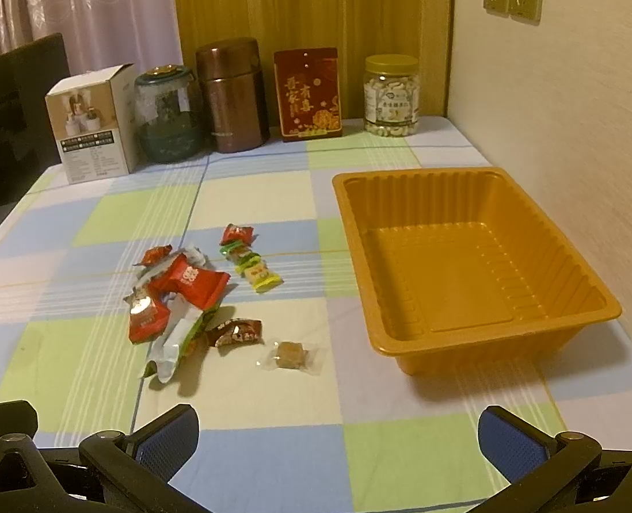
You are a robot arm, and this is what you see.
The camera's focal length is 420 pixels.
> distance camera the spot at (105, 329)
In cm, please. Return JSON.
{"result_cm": 40.7}
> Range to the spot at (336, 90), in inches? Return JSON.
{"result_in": 27.4}
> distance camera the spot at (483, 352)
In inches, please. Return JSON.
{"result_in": 12.3}
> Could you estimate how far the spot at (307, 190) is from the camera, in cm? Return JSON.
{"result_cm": 60.3}
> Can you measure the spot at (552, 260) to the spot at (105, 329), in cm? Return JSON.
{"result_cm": 45.4}
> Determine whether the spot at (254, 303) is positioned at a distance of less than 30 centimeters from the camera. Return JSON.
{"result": false}
